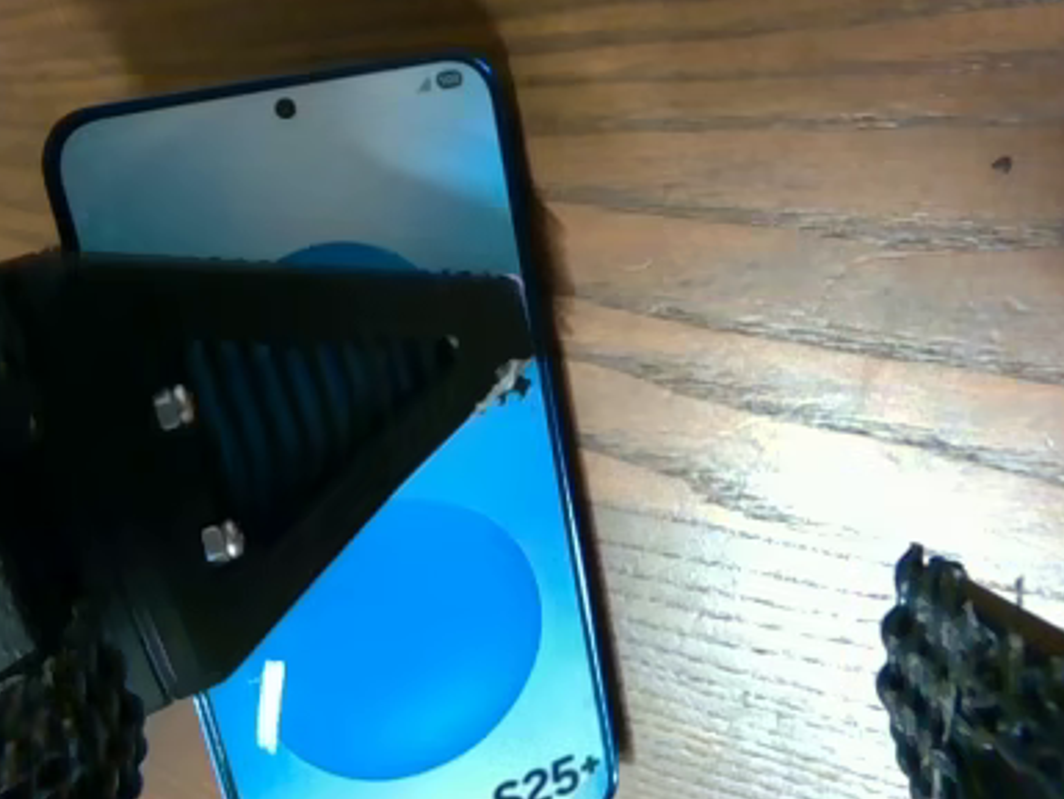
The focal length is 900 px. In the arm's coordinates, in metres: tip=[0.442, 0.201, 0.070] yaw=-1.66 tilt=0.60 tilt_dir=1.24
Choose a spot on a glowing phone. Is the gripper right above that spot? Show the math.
Glowing phone: at (410, 714)
Spot straight below the gripper: (728, 437)
Gap right in the image ~ -0.047 m
Gap up in the image ~ -0.057 m
Image right, in the arm's axes = (cos(yaw), sin(yaw)) = (cos(-1.66), sin(-1.66)) = (-0.089, -0.996)
Image up, in the arm's axes = (-sin(yaw), cos(yaw)) = (0.996, -0.089)
Move = gap right * image right + gap up * image up = -0.047 * (-0.089, -0.996) + (-0.057) * (0.996, -0.089) = (-0.053, 0.052) m
Target = tip + move = (0.442, 0.201) + (-0.053, 0.052) = (0.389, 0.253) m
Distance to move = sqrt((-0.053)**2 + 0.052**2) = 0.074 m
Lined up (within 0.02 m)? 0.074 >= 0.02, so no
